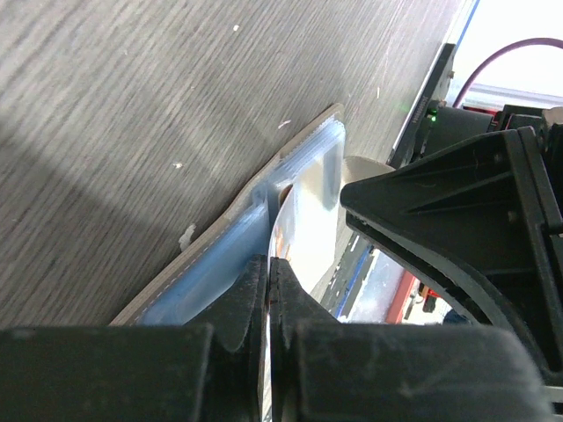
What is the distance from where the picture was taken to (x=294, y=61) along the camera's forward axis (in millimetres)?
149

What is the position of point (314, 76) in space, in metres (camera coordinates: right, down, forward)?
(0.014, -0.059, 0.168)

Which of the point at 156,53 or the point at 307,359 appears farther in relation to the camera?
the point at 156,53

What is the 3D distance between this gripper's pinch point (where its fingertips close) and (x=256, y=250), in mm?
6

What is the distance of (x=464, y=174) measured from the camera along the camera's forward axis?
0.172 meters

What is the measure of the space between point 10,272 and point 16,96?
36 mm

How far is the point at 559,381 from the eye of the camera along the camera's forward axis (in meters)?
0.107

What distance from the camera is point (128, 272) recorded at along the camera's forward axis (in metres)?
0.107

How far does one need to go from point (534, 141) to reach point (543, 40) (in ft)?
1.049

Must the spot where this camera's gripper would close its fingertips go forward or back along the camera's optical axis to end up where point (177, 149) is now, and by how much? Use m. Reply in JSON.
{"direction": "back", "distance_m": 0.041}

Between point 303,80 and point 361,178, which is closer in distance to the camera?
point 303,80

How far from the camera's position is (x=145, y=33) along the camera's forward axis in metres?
0.087

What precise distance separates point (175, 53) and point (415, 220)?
0.396ft

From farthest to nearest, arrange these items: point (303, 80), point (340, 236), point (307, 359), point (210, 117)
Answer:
point (340, 236), point (303, 80), point (210, 117), point (307, 359)

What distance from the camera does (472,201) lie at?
0.160 m

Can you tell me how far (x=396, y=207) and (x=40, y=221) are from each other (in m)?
0.143

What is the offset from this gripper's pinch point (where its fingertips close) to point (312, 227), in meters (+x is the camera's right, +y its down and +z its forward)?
(0.023, -0.010, 0.057)

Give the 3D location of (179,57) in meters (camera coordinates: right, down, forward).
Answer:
(-0.027, -0.040, 0.098)

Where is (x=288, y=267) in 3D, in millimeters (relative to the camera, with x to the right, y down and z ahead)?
(2, 18, 119)

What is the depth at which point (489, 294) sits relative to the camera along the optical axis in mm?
128

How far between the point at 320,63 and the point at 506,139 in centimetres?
8.4

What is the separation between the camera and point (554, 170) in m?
0.146

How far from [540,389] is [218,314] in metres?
0.063

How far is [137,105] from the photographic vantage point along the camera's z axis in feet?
0.301

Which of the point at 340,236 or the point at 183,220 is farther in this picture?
the point at 340,236

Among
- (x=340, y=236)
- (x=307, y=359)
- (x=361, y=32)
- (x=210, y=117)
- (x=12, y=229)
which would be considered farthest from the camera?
(x=340, y=236)

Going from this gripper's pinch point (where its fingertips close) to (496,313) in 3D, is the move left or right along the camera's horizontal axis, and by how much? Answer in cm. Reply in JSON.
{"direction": "right", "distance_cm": 7.8}
